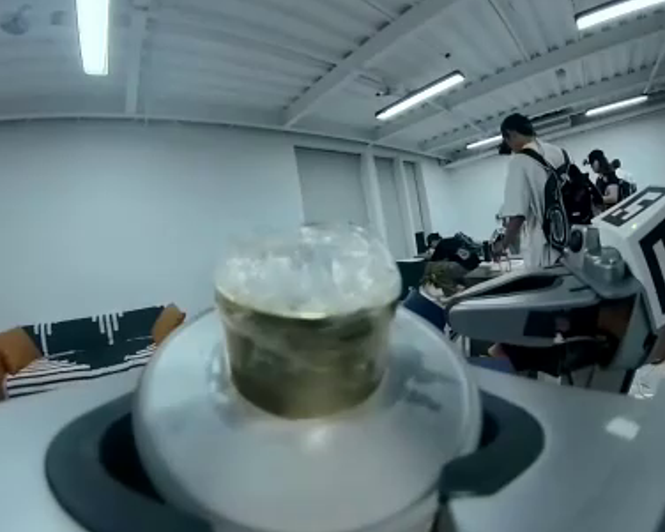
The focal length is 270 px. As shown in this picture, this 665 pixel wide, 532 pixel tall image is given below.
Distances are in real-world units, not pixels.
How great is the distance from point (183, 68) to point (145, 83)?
1.535 ft

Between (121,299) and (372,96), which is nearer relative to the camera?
(121,299)

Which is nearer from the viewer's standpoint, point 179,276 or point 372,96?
point 179,276

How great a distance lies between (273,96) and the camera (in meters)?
2.754

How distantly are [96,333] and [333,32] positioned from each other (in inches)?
140.76

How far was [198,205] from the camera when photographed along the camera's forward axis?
2.757 m

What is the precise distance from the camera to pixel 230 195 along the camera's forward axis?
301.3cm

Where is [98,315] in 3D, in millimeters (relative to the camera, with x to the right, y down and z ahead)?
(-2264, 557, 2051)

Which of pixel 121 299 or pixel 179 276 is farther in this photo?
pixel 179 276

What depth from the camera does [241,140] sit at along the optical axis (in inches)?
121.24

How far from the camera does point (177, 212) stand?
8.545ft

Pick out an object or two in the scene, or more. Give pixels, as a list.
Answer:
- container (308, 366)

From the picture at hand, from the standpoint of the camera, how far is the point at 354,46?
2.068 metres

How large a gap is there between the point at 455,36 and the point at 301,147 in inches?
100.72

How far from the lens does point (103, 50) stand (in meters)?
0.992

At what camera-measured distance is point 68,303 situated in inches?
73.78

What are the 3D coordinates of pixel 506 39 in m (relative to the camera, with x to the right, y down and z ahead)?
(1.951, -2.329, 2.006)

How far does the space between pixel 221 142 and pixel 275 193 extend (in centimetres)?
96.7
